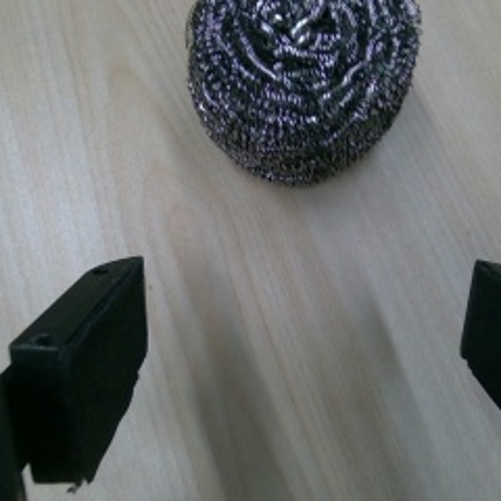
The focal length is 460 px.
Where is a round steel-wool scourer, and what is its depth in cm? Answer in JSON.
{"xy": [301, 63], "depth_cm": 10.3}
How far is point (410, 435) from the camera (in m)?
0.125
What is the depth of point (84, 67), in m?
0.147
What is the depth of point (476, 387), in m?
0.128
